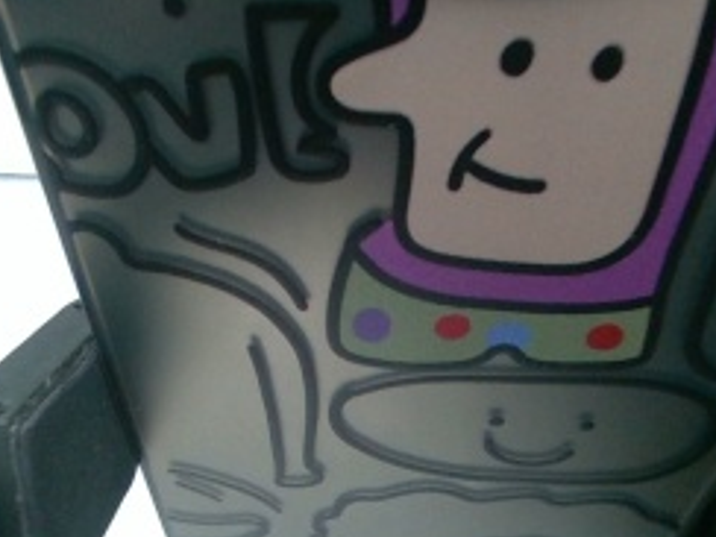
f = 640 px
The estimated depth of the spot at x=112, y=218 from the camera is 5.7 cm.
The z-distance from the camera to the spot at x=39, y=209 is 23.4 cm.
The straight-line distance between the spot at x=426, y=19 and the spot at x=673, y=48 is 1.7 cm.
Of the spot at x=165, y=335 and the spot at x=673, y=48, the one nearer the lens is the spot at x=673, y=48.
